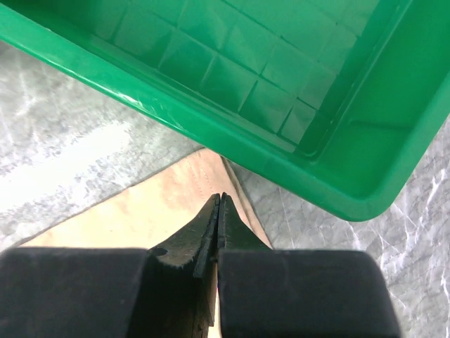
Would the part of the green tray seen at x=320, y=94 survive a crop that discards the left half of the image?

yes

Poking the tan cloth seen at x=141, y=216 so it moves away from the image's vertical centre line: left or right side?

right

